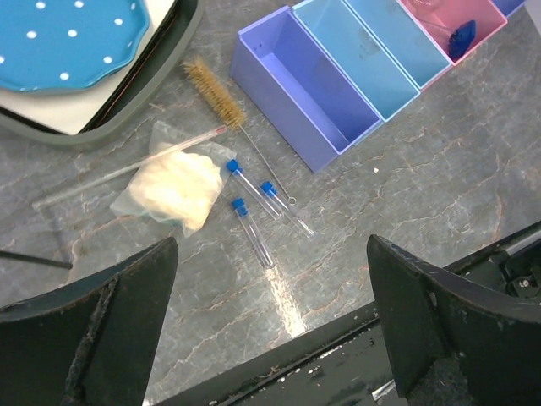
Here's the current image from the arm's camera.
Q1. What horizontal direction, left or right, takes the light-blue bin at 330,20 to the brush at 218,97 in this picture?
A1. left

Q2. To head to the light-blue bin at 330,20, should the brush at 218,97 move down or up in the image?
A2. up

